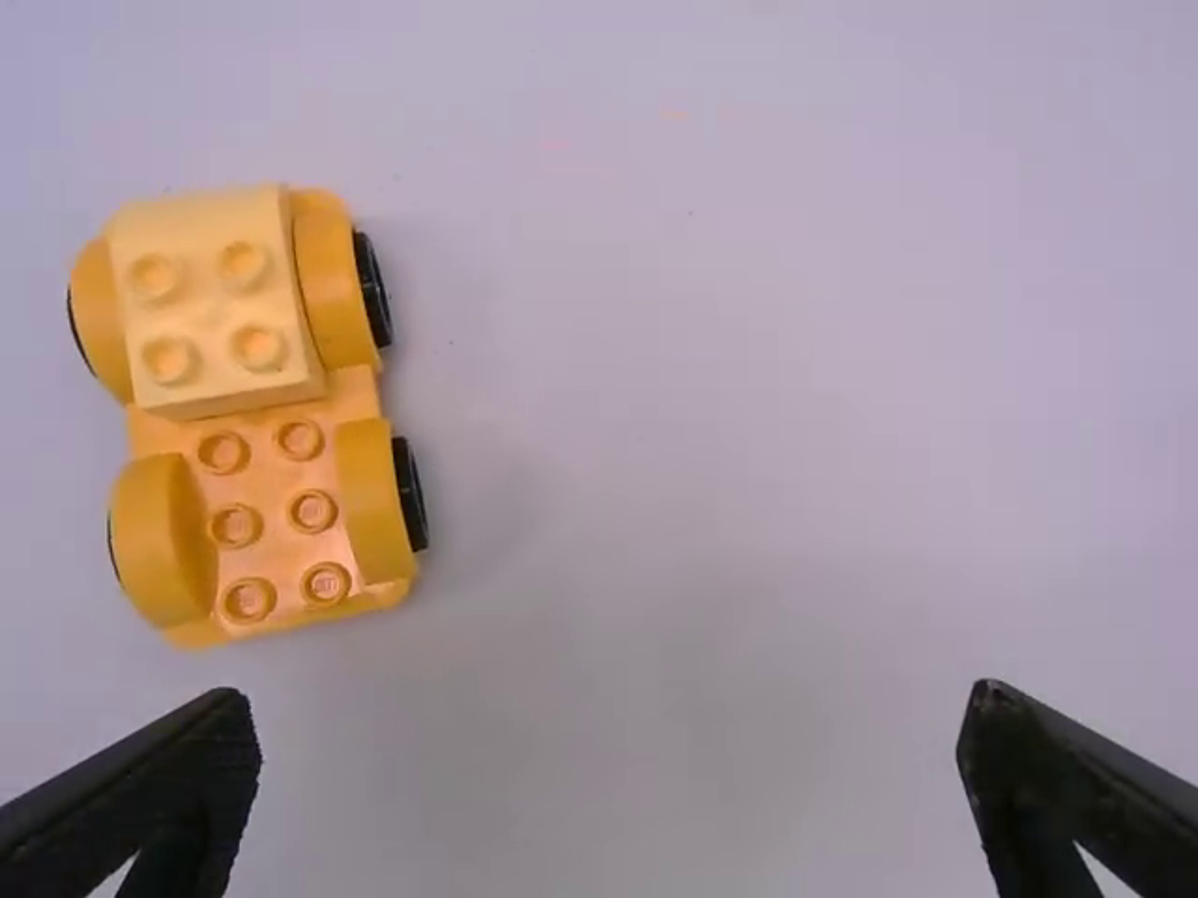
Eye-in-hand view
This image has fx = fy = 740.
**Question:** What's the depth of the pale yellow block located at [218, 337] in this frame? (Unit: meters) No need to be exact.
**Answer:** 0.14 m or so.

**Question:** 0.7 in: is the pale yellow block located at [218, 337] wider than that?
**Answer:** Yes.

